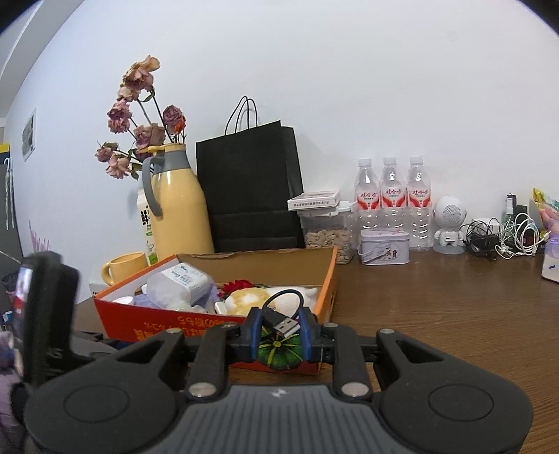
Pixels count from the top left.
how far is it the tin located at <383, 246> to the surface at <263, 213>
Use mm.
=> 276 millimetres
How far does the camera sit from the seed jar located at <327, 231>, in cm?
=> 54 centimetres
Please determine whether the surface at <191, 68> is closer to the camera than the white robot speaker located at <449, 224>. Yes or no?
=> no
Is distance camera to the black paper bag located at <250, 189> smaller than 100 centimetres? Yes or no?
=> yes
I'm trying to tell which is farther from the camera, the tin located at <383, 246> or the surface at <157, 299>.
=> the tin located at <383, 246>
